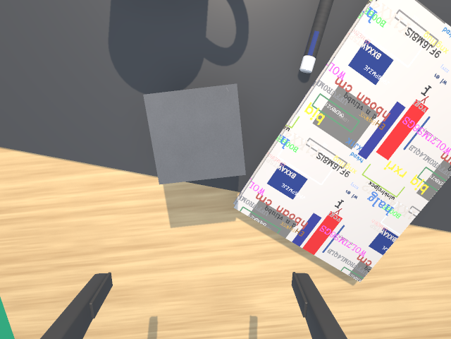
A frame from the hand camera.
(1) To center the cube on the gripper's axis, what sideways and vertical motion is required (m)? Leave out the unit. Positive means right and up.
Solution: (-0.007, +0.059)
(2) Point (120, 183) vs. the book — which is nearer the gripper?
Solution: point (120, 183)
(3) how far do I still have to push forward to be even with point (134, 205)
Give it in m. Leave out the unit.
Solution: 0.124
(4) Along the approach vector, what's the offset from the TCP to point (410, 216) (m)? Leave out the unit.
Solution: 0.110
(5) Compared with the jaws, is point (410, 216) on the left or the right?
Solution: right
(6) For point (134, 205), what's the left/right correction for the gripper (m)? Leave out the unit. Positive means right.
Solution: -0.072
